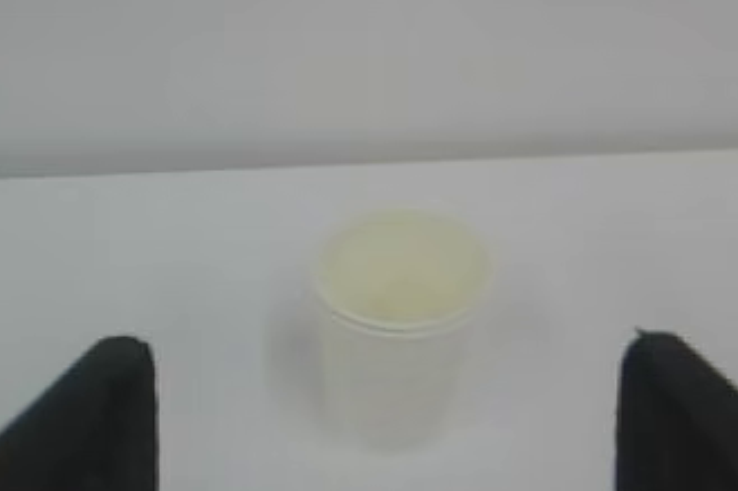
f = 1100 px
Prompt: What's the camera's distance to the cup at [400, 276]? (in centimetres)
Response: 45.0 centimetres

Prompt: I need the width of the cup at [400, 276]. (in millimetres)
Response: 59 millimetres

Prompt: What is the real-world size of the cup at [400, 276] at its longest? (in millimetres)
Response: 96 millimetres

